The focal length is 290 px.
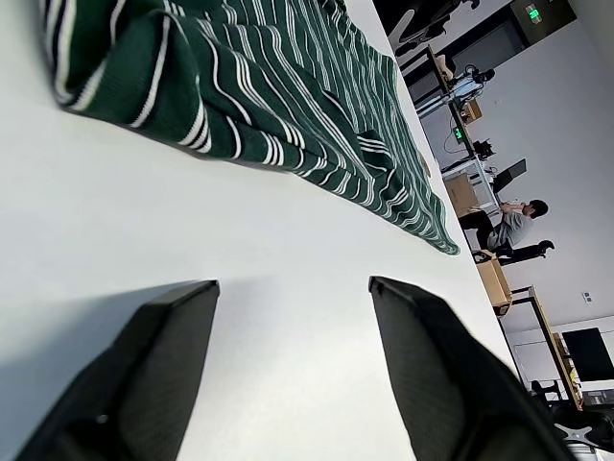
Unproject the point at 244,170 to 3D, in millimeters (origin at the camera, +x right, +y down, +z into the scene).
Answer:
(-32, -44, 155)

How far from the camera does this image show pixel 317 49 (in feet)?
0.910

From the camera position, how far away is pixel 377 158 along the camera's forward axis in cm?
29.6

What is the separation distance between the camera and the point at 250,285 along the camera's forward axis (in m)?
0.133

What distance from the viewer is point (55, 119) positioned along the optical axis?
91 mm

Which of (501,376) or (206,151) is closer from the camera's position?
(501,376)

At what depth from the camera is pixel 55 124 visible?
9.1 centimetres

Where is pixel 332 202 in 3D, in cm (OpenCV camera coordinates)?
(2.2, -3.9, 22.6)

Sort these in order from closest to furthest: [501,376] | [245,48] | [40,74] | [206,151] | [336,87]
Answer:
1. [501,376]
2. [40,74]
3. [206,151]
4. [245,48]
5. [336,87]

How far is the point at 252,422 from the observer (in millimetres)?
112

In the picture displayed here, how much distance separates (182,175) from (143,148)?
1.7 cm

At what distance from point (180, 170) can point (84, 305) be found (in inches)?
2.50

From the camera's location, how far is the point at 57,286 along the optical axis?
0.083m

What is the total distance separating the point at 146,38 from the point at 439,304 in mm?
119

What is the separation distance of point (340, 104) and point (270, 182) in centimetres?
15.4

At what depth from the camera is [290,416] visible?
127 mm

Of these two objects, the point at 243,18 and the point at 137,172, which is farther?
the point at 243,18

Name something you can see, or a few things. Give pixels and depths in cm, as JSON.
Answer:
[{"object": "fabric", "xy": [239, 87], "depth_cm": 14.4}]
